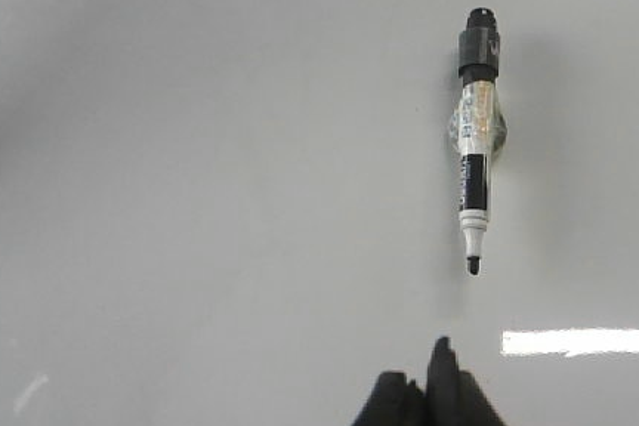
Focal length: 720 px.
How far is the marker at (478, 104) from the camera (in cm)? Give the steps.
Real span ≈ 13.2 cm
Edges: (478, 9), (478, 272)
Span in the image = 272 - 9 = 263 px
Distance = focal length * real span / span in the image = 720 * 13.2 / 263 = 36.1 cm
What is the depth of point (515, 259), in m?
0.367
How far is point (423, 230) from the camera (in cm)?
37.3
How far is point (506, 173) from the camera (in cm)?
37.7
